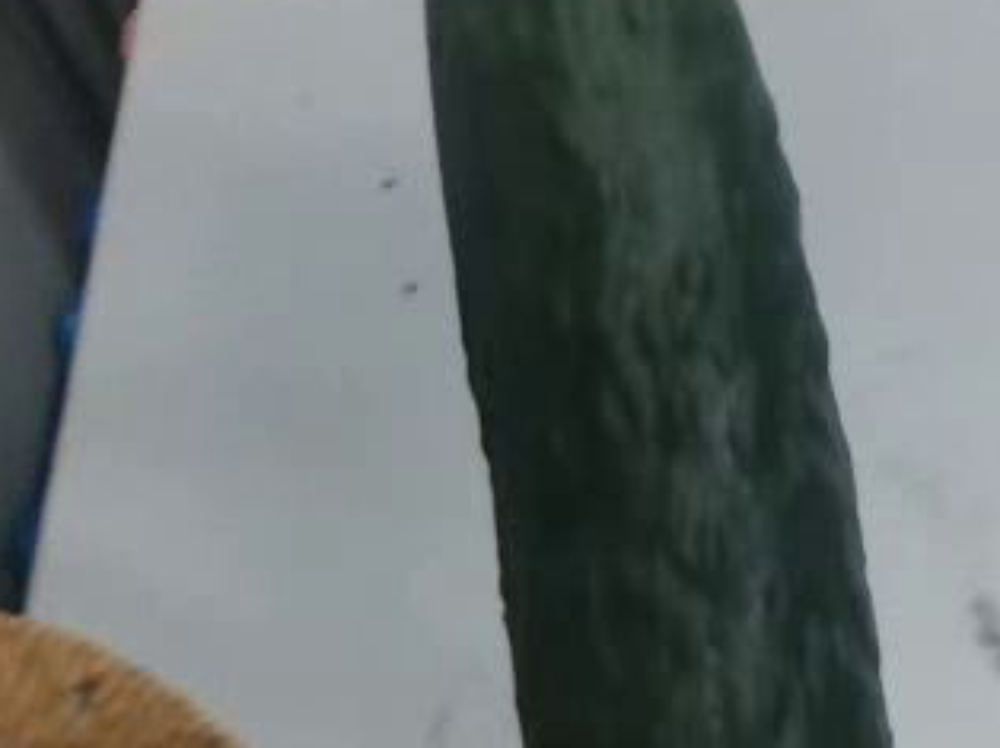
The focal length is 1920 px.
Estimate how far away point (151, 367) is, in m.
0.449
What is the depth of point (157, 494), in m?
0.431
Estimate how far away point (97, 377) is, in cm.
45.2
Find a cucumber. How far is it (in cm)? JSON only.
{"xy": [641, 329], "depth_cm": 14.7}
